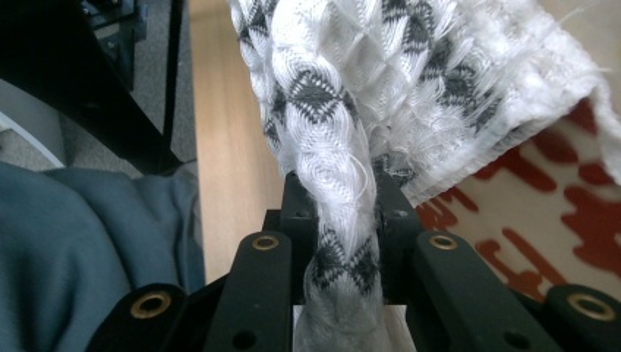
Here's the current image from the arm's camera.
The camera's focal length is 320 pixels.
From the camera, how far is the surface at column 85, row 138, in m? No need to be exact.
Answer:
1.14 m.
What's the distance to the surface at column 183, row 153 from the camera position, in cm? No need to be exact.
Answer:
105 cm.
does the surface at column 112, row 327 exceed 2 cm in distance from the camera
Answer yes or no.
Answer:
Yes.
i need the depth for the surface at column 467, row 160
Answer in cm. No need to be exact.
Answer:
12 cm.
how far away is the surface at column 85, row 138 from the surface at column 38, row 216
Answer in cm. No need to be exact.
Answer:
114 cm.
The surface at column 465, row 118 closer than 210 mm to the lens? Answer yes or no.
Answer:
Yes.
